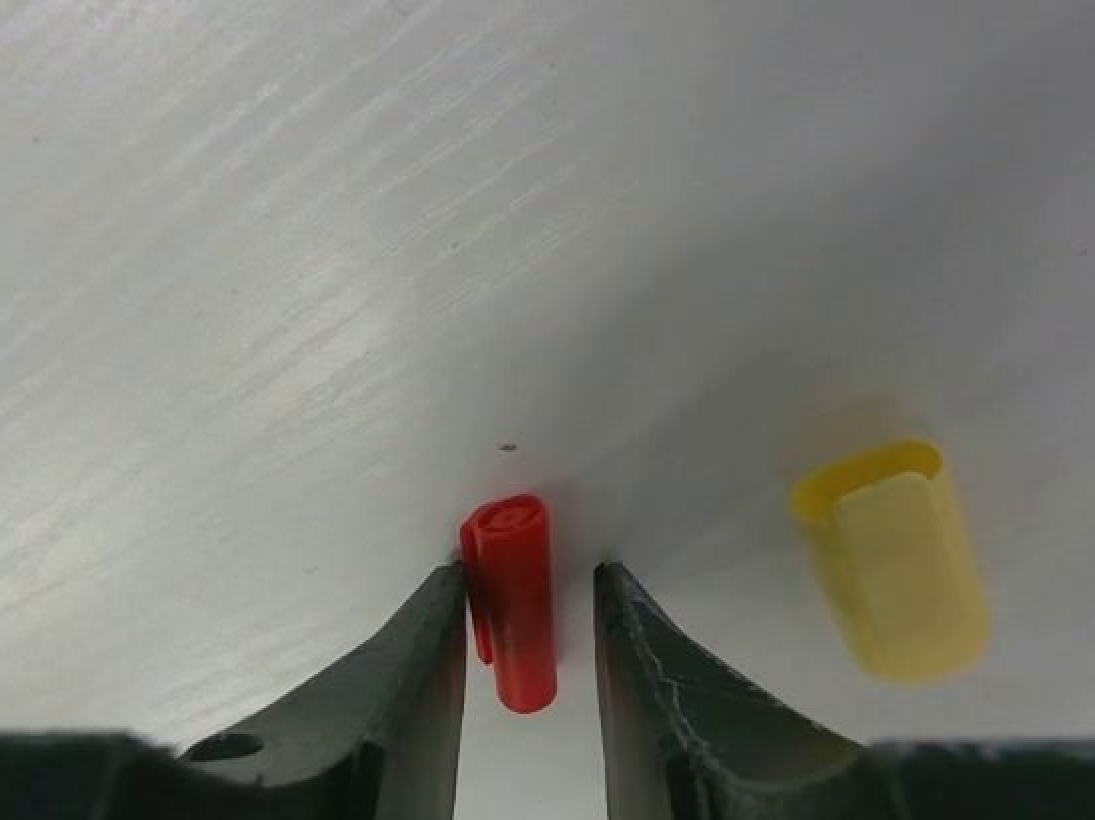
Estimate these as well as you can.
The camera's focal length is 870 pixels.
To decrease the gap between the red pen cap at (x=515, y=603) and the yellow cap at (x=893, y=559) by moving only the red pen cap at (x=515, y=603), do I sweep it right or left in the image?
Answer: right
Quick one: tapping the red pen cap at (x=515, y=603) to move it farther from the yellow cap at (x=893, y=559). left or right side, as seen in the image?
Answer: right
